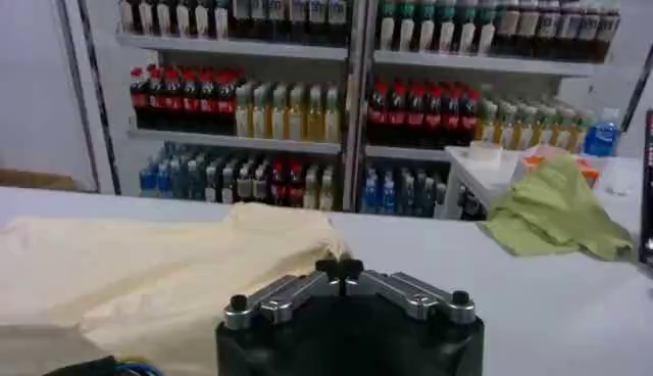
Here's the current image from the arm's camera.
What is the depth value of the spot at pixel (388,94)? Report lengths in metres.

~1.332 m

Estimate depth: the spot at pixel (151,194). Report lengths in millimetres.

~1498 mm

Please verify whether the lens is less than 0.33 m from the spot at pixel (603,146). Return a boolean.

False

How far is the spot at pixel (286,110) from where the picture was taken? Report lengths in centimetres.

~134.9 cm

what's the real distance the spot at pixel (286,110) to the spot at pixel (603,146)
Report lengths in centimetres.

~102.4 cm

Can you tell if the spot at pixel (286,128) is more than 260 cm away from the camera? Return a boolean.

False

